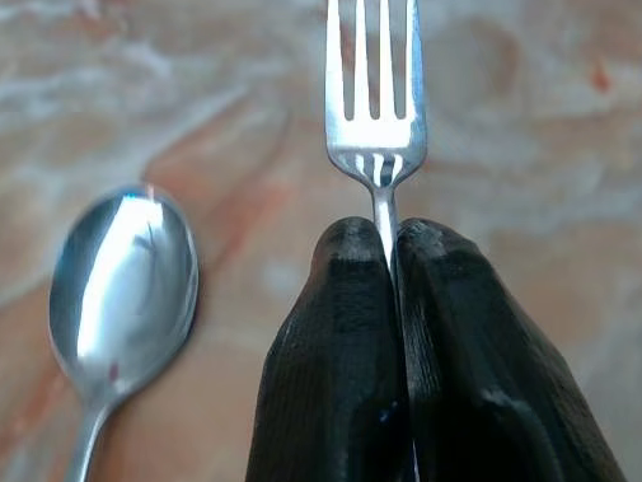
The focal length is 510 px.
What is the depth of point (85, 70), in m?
0.219
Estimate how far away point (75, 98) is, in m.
0.207
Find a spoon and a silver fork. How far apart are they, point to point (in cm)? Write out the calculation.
Spoon: pixel (122, 299), depth ≈ 12.4 cm
Silver fork: pixel (382, 149), depth ≈ 12.9 cm
Difference in the image plane ≈ 7.4 cm
Depth difference = 12.9 − 12.4 = 0.5 cm
Total distance = √(difference in the image plane² + depth difference²) = √(7.4² + 0.5²) = 7.4 cm
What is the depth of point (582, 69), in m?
0.215
